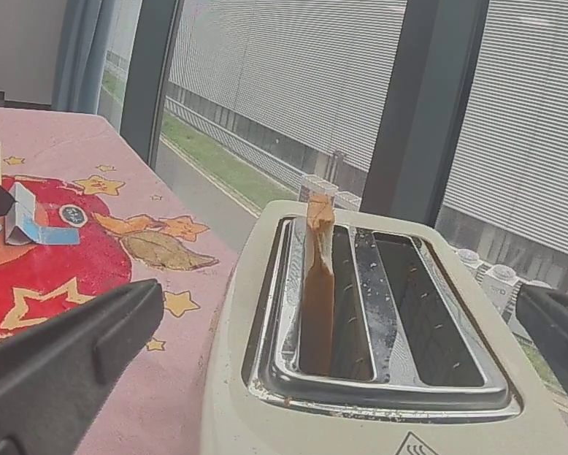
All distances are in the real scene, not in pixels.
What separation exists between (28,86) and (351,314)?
13.678ft

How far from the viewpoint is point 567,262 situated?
485 mm

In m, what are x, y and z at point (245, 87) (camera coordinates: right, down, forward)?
(-0.122, -0.409, 1.081)

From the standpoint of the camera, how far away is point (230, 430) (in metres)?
0.103

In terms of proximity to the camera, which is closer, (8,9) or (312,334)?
(312,334)

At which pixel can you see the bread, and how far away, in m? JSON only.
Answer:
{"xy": [318, 279], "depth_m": 0.155}

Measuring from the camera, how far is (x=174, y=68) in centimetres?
151.1

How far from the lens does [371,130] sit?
73.1 centimetres

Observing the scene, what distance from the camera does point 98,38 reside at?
197.7 centimetres

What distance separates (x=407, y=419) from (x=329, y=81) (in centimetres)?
79.4

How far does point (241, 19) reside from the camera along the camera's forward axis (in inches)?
41.93

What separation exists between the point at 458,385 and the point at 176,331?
280mm

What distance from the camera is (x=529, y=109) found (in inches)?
19.02

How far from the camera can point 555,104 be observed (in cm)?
44.9

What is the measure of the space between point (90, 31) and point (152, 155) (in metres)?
0.987

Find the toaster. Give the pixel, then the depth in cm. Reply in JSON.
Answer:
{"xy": [370, 448], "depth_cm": 10.2}

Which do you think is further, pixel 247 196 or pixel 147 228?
pixel 247 196

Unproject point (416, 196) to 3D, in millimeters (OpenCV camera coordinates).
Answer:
(228, -46, 637)

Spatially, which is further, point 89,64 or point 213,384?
point 89,64
